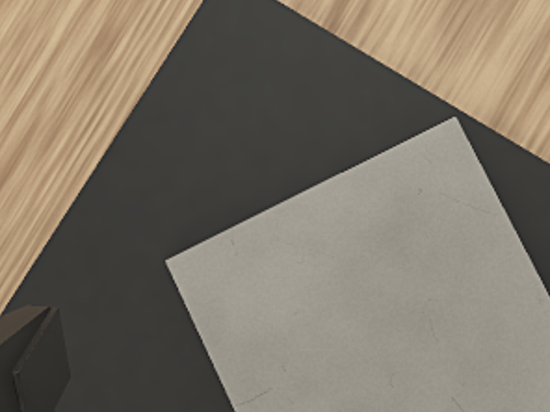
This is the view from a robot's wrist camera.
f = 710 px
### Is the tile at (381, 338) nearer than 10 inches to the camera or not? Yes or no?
yes

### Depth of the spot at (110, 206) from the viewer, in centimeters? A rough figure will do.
21

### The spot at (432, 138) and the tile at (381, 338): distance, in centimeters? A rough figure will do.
6

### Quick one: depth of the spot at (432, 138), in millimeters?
194

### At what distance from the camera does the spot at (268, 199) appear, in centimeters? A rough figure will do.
20

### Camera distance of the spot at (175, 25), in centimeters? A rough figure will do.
22

